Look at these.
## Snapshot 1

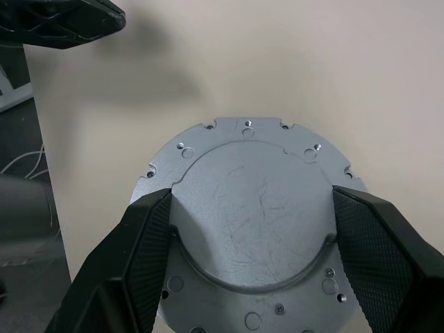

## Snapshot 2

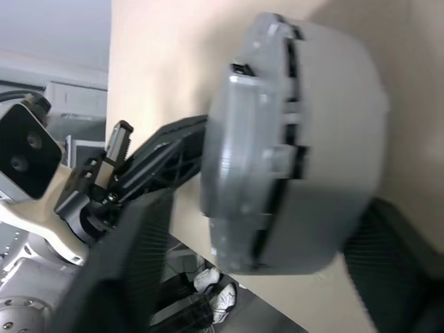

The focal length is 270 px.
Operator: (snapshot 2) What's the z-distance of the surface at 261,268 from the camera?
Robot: 8.5 centimeters.
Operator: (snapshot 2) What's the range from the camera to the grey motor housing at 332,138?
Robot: 6.6 centimeters.
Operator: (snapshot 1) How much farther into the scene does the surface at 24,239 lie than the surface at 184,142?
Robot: 19.4 centimeters.
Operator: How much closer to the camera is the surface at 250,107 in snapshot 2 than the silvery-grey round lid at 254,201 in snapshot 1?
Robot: 2.2 centimeters.
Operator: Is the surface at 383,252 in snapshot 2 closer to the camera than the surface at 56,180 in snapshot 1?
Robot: Yes.
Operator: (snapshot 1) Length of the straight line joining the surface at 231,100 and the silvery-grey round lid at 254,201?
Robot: 7.7 centimeters.
